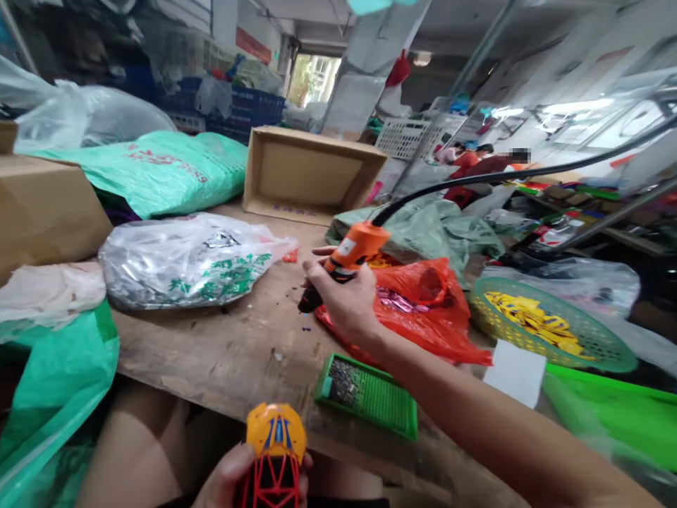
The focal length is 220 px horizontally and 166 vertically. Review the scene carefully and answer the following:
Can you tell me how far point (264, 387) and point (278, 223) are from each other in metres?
0.61

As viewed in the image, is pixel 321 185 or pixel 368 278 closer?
pixel 368 278

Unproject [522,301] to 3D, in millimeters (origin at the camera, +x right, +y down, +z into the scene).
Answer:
(465, 167, 732)

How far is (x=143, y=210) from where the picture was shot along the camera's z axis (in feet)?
1.35

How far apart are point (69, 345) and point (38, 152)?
652mm

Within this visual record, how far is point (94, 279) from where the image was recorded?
0.973 ft

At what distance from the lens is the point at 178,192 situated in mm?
497

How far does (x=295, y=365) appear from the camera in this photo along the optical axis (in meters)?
0.37

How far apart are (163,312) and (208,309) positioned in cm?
8.0

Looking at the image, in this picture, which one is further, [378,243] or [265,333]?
[265,333]

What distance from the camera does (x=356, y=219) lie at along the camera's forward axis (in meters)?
0.62

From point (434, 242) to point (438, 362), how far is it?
493 mm

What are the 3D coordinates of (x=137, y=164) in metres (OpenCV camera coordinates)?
(-0.494, -0.299, 0.453)

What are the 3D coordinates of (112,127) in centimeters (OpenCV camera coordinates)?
(-73.6, -56.4, 58.0)

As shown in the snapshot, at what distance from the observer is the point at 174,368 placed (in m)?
0.28

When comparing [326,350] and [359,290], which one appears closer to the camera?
[359,290]

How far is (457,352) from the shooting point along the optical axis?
0.35 m

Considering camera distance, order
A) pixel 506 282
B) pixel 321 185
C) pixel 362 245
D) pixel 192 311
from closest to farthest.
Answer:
pixel 362 245 → pixel 192 311 → pixel 506 282 → pixel 321 185

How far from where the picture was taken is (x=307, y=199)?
101.9 cm

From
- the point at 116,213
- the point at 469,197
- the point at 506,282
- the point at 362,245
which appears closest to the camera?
the point at 362,245

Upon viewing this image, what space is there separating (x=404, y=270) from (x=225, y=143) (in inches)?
40.46

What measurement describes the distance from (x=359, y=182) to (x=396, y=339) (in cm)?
71.1

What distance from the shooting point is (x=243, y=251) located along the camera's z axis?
1.463 ft
